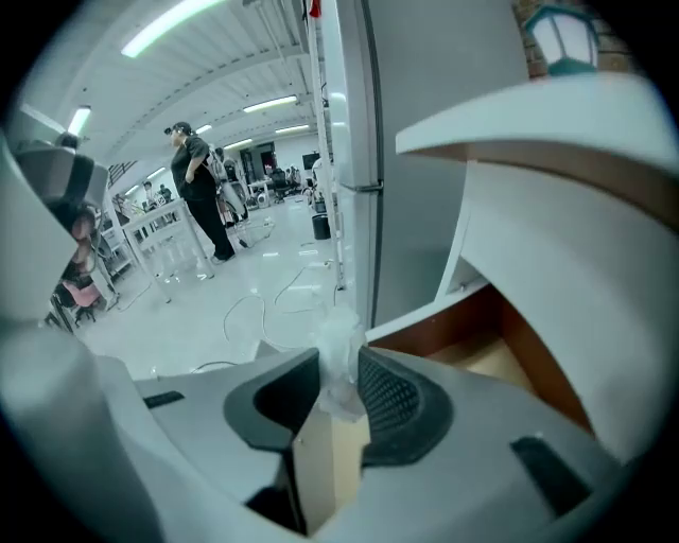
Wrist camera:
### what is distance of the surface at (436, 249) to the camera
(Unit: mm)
370

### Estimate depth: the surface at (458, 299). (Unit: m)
0.151

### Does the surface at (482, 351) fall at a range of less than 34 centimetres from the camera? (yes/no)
Yes.

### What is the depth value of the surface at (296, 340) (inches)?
31.7

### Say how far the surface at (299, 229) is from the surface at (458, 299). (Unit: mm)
2251

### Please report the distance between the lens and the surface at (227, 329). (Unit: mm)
898

